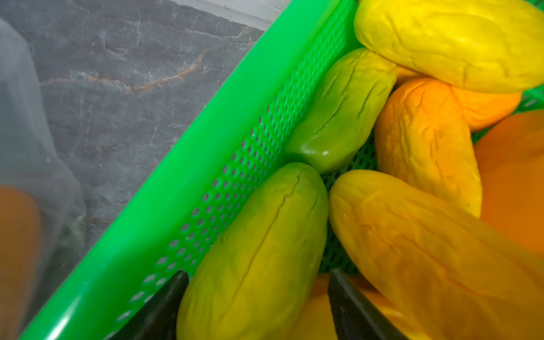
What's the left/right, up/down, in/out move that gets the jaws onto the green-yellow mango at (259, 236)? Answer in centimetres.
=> left 0.2 cm, up 2.7 cm, back 0.1 cm
